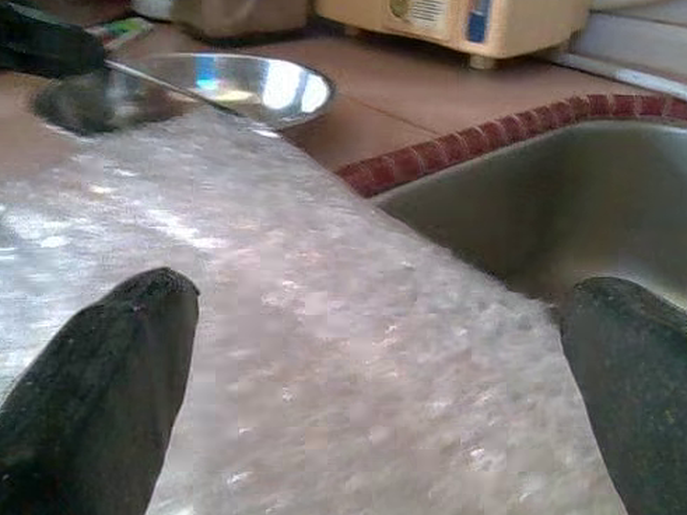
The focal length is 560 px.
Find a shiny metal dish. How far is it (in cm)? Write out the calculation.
Pixel: (665, 207)
Endpoints: (575, 283), (621, 122)
Span in the image = √((621 − 575)² + (283 − 122)²) = 167 px
True span ≈ 12.9 cm
Distance from the camera = focal length × true span ÷ span in the image = 560 × 12.9 ÷ 167 = 43.3 cm
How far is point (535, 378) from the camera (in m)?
0.139
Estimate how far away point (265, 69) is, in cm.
36.9
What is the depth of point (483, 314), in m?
0.159
